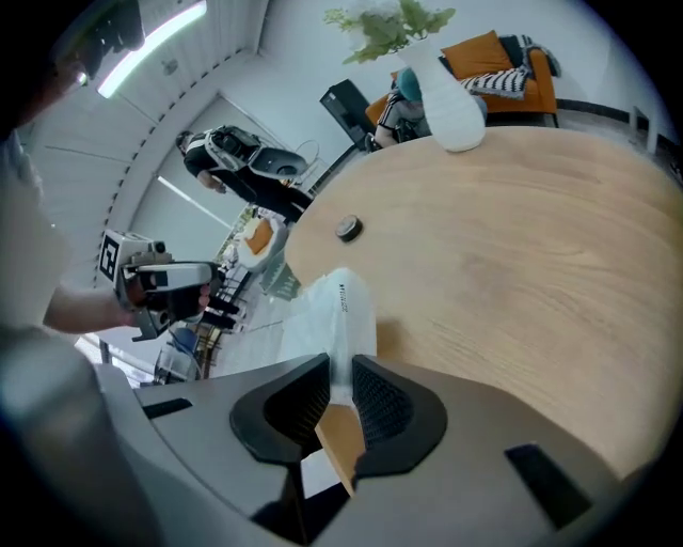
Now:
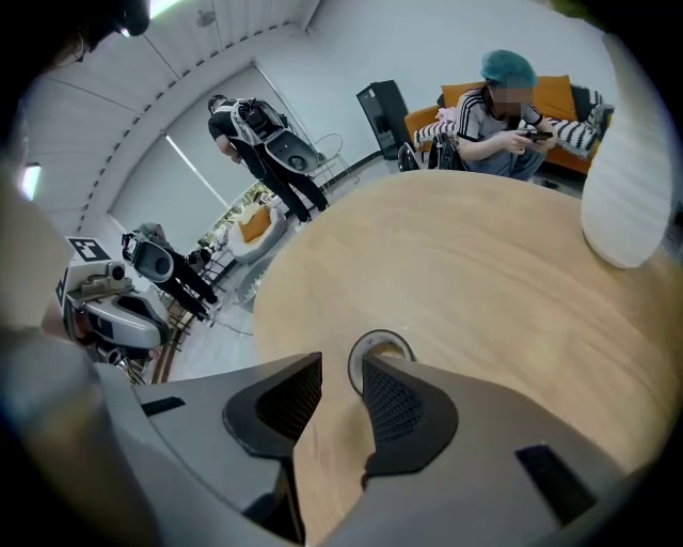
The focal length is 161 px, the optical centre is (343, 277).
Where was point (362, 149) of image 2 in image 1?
[338, 147]
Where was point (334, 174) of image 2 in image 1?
[318, 176]
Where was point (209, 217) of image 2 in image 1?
[216, 241]
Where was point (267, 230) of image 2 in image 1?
[271, 239]
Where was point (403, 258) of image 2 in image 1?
[357, 196]
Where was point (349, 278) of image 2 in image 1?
[335, 215]
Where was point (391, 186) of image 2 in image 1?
[353, 169]
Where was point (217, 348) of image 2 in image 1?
[250, 348]
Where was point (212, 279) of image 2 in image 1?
[232, 294]
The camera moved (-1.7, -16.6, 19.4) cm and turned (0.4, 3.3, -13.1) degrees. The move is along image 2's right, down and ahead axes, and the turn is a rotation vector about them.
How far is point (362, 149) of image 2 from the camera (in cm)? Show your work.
In image 1: (338, 147)
Lens distortion: too large to triangulate
Depth ≈ 234.6 cm
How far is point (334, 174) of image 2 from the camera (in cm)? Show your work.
In image 1: (318, 176)
Lens distortion: too large to triangulate
Depth ≈ 243.2 cm
